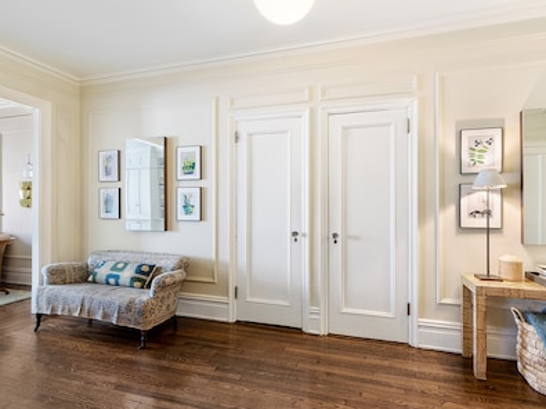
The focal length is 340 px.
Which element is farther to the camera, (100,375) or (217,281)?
(217,281)

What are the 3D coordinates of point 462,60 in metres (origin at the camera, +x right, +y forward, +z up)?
(1.63, 2.95, 1.24)

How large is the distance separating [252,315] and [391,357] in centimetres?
144

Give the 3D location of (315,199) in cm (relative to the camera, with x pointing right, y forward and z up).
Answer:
(43, 336, 5)

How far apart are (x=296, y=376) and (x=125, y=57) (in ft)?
11.7

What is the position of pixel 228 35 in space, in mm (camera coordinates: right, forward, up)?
(-409, 3217, 1580)

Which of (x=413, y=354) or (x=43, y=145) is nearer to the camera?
(x=413, y=354)

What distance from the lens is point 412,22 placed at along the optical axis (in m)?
2.99

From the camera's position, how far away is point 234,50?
3.51 m

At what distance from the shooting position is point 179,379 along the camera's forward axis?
7.99 ft

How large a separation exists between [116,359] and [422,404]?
2.30 m

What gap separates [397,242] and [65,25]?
3.57m

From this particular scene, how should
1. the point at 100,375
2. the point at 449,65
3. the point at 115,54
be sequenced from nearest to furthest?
the point at 100,375, the point at 449,65, the point at 115,54

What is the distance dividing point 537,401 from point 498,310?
0.77 metres

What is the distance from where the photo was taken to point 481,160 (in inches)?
112

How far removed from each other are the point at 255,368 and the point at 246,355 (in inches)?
9.3

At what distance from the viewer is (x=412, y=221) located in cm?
305

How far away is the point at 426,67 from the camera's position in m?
3.05

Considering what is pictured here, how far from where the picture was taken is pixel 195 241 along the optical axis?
383 centimetres

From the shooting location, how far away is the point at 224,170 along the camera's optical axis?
146 inches

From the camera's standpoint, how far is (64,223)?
13.7 ft

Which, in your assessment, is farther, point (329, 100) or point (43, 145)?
point (43, 145)

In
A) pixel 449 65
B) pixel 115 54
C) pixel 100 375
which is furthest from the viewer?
pixel 115 54
